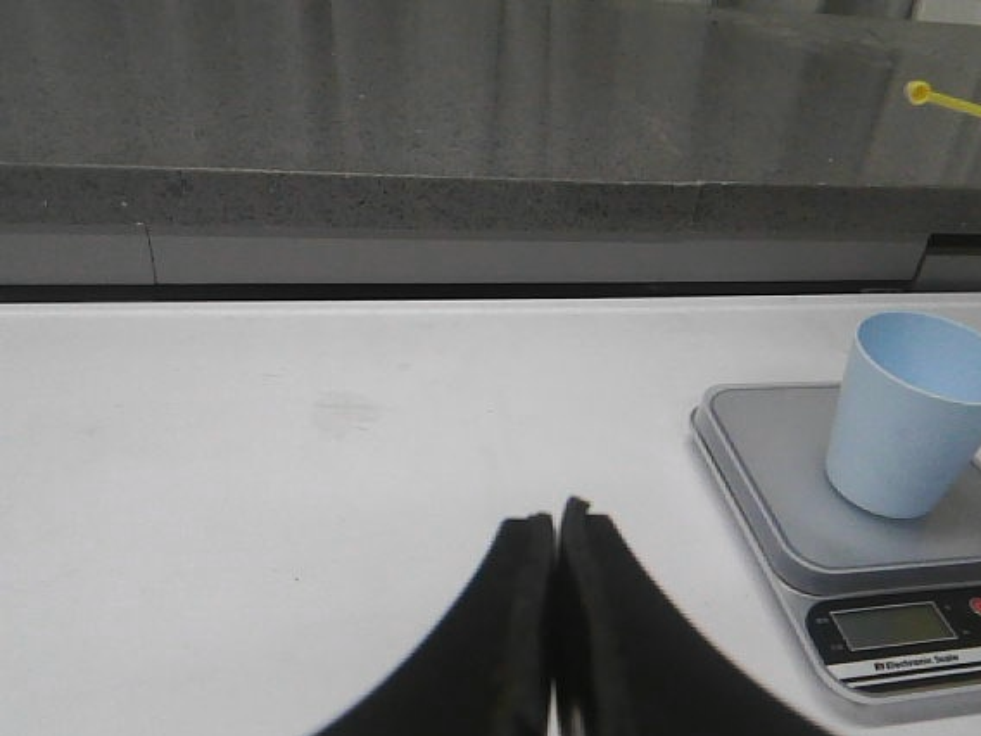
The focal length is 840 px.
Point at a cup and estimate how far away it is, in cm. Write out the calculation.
Position in the image: (881, 444)
Edges: (864, 508), (956, 323)
Span in the image = √((956 − 864)² + (508 − 323)²) = 207 px
Real span ≈ 10.4 cm
Depth = focal length × real span / span in the image = 840 × 10.4 / 207 = 42.2 cm
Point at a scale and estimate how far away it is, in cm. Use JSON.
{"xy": [938, 603], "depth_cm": 40.5}
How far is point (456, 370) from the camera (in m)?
0.55
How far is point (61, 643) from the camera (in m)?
0.36
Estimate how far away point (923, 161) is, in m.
0.69
